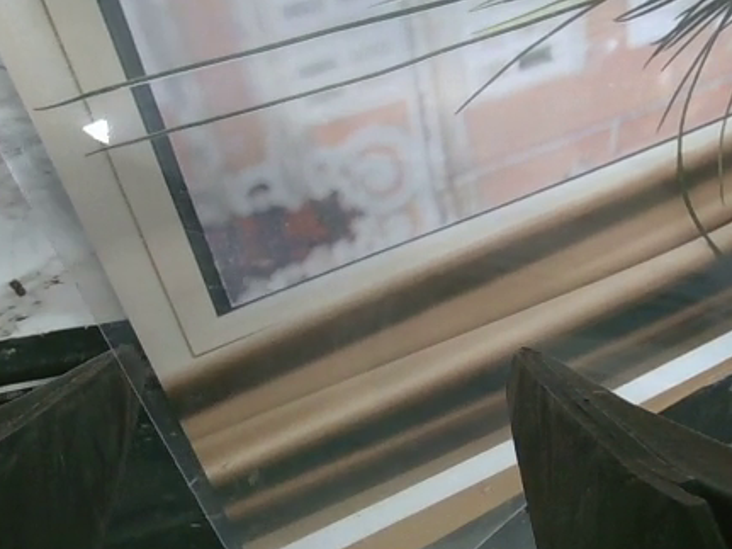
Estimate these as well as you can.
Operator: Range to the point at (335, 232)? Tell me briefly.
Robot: The point at (335, 232) sits about 216 mm away.
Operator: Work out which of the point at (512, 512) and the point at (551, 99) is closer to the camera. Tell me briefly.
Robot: Should be the point at (551, 99).
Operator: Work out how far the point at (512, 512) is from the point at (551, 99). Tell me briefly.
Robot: It comes to 206 mm.
